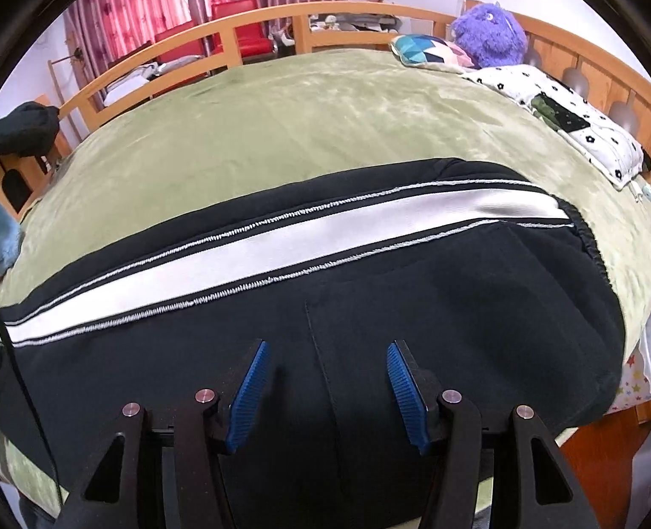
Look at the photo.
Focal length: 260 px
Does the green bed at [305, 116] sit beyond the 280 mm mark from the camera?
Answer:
yes
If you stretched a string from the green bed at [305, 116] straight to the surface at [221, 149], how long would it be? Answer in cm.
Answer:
Just about 15.7 cm.
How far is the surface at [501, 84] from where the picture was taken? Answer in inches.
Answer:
Maybe 21.9 in.
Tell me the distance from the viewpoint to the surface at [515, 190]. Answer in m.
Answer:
Close to 0.182 m.
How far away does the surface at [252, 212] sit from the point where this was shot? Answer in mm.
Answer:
It's 201 mm away.
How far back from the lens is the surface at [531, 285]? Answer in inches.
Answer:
Maybe 5.4 in.
